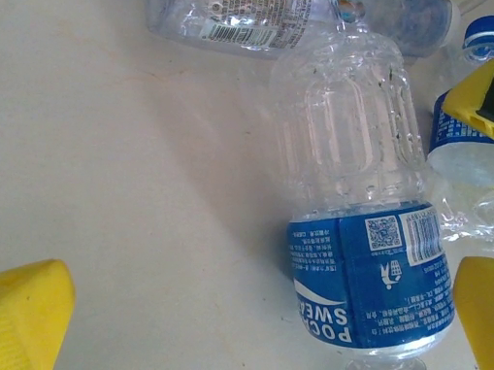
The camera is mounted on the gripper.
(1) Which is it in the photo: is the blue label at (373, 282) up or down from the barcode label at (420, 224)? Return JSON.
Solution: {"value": "down"}
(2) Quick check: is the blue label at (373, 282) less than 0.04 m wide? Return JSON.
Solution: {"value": false}
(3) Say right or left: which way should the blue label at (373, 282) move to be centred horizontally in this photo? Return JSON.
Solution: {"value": "left"}
